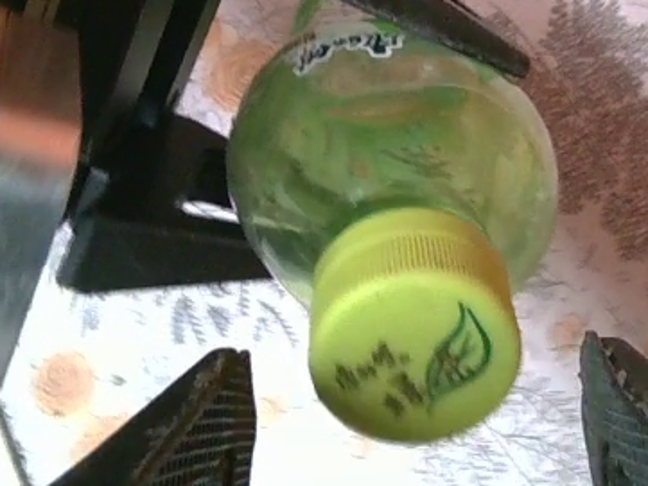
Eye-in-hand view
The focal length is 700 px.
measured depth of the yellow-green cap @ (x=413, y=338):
0.084 metres
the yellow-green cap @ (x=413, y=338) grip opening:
0.025 metres
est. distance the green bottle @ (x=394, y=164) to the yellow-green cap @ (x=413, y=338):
0.034 metres
